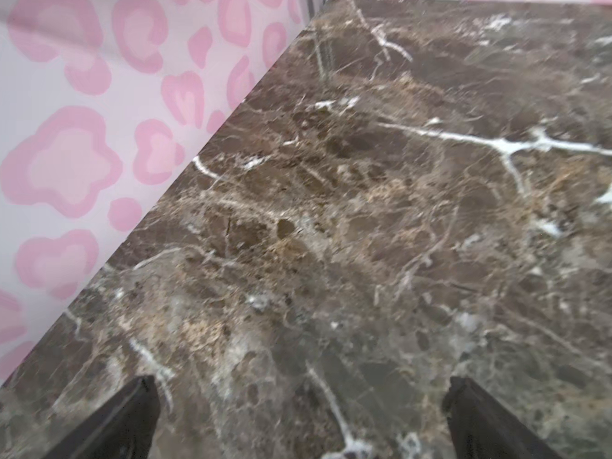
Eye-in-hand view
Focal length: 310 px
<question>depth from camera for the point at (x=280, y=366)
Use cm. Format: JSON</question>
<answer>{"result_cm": 18.9}</answer>
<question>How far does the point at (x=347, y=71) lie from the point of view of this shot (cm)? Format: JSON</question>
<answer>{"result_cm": 32.4}</answer>
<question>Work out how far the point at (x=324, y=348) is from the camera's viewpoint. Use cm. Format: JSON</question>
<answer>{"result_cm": 18.9}</answer>
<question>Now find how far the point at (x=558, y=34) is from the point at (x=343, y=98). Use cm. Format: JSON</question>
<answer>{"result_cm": 20.4}</answer>
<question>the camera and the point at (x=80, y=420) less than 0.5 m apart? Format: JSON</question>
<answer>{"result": true}</answer>
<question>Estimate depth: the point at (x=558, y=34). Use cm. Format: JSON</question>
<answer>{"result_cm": 28.5}</answer>
